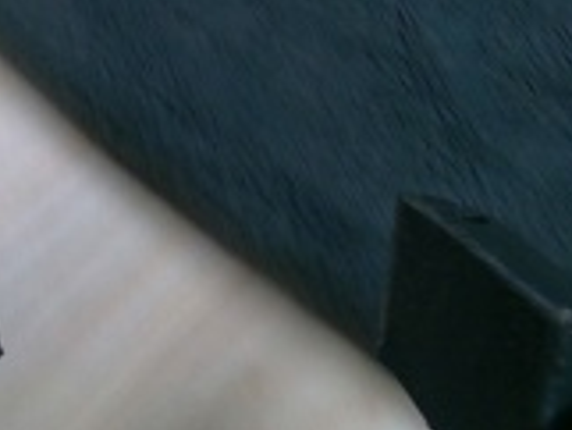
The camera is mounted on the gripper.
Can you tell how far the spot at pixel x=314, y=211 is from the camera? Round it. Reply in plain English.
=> The camera sees the spot at pixel x=314, y=211 at a depth of 17 cm.
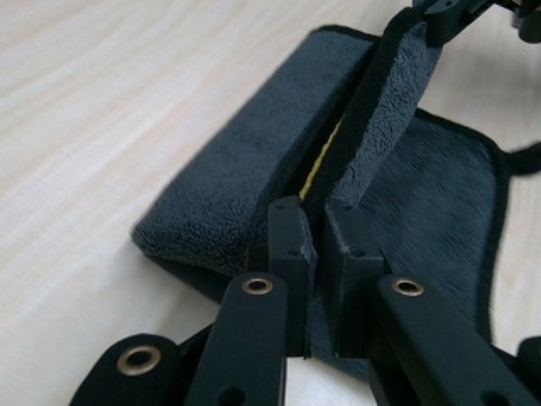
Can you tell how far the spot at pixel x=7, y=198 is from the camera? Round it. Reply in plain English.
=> The camera sees the spot at pixel x=7, y=198 at a depth of 18 cm.
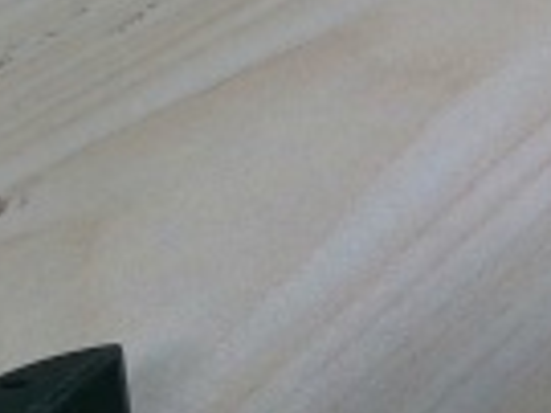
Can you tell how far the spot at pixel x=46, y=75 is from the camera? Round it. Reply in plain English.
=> The camera sees the spot at pixel x=46, y=75 at a depth of 14 cm.
